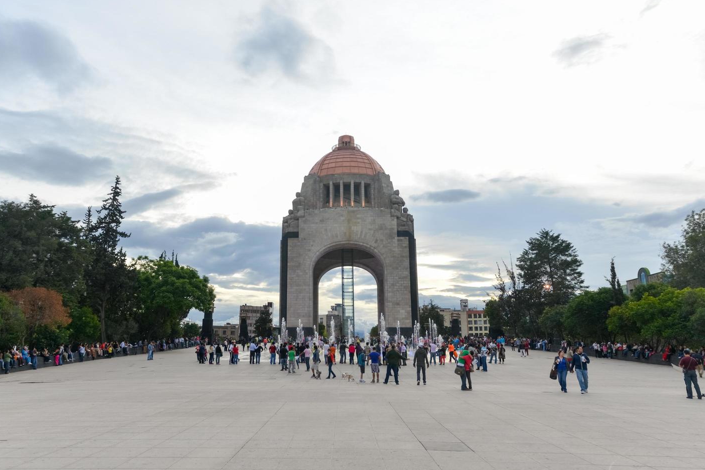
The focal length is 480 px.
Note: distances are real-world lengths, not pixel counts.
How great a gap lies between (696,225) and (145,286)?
45.7 meters

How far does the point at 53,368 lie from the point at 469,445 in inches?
940

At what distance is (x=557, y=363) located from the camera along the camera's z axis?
13195mm

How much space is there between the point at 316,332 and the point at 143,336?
16.7m

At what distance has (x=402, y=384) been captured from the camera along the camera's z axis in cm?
1518

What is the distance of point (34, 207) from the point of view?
29641 millimetres

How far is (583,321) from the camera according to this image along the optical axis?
36.2 metres

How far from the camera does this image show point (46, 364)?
24.9m

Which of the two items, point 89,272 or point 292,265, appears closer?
point 89,272

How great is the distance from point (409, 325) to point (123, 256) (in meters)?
25.8

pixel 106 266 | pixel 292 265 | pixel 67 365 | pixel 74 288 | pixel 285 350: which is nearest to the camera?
pixel 285 350

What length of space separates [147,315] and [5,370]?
24.4 metres

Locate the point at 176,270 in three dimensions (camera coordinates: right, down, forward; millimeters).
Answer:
(-15640, 3138, 42553)

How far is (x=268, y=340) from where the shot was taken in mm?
42271

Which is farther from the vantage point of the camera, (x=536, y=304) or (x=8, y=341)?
(x=536, y=304)

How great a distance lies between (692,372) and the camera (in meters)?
11.9

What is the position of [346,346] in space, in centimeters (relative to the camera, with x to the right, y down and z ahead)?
(-34, 586, 2536)

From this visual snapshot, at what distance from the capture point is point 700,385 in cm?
1519

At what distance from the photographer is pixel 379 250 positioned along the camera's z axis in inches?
1887

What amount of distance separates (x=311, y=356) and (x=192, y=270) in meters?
25.8

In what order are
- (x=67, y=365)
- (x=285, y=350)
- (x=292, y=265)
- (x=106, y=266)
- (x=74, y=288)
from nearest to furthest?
(x=285, y=350) < (x=67, y=365) < (x=74, y=288) < (x=106, y=266) < (x=292, y=265)

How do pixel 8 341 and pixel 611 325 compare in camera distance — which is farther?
pixel 611 325

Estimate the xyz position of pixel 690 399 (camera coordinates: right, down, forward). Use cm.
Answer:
(823, 401, 1181)
